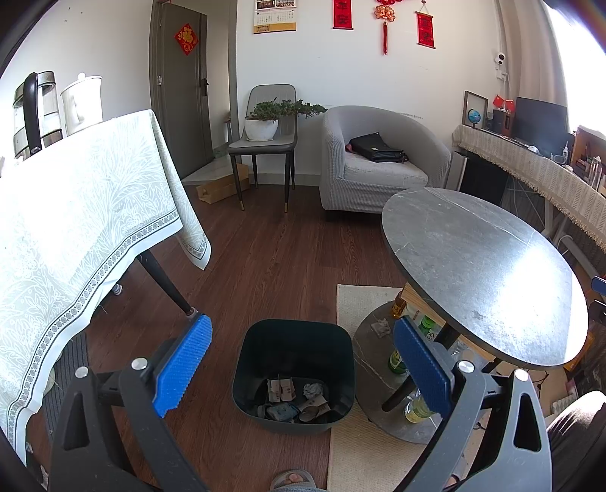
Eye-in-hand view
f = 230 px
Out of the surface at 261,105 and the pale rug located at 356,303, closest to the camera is the pale rug located at 356,303.
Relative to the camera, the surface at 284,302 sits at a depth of 892mm.
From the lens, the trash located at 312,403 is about 542mm away.
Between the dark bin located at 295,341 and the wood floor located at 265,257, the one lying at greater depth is the wood floor.
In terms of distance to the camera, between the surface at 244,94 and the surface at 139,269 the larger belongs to the surface at 244,94.
